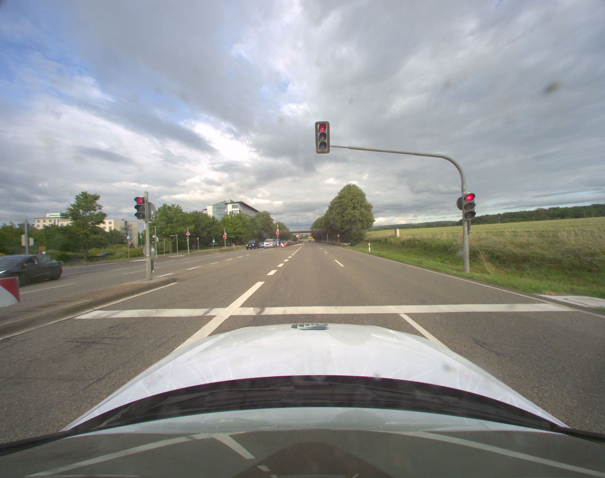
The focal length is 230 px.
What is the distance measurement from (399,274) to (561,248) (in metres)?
6.97

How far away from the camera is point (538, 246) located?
10.7m

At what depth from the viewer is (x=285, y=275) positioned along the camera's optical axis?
980 centimetres

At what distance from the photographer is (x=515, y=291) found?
6.23 m

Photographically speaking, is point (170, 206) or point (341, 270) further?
point (170, 206)

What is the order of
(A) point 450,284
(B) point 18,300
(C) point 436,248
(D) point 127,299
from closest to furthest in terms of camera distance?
(B) point 18,300 → (D) point 127,299 → (A) point 450,284 → (C) point 436,248

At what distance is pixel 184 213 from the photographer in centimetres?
4877

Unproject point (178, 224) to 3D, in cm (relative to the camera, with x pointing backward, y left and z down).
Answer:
(-4937, 2806, -288)

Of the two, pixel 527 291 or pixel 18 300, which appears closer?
pixel 18 300

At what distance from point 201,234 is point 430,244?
51.9 metres

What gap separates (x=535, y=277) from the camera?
30.2ft

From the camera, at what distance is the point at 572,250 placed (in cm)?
909

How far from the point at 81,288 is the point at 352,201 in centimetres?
4331

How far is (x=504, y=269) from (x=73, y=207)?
62.3m

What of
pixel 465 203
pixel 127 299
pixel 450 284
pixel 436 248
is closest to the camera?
pixel 127 299

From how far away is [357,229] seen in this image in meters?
46.1

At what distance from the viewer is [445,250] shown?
56.3ft

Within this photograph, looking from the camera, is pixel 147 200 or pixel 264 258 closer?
pixel 147 200

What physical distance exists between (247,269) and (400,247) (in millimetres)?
19186

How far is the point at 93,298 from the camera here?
228 inches

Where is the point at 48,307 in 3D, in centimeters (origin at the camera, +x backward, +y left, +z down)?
(-503, 575, 154)

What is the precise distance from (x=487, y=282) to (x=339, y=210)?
4027cm

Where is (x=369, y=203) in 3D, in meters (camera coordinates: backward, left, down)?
(-48.39, -13.38, -7.18)
